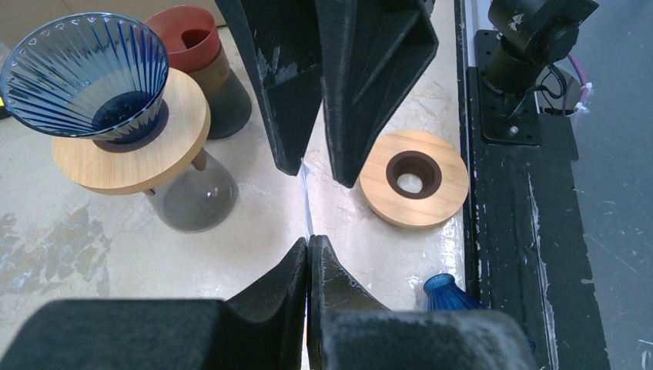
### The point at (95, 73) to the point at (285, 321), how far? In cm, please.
Around 26.0 centimeters

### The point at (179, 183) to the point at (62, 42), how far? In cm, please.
Around 14.3 centimeters

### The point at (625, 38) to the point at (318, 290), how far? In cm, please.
Around 64.1 centimeters

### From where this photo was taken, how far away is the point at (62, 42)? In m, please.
Around 0.219 meters

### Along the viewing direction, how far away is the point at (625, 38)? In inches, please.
Around 19.1 inches

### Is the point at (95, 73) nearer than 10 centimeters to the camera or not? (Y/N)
N

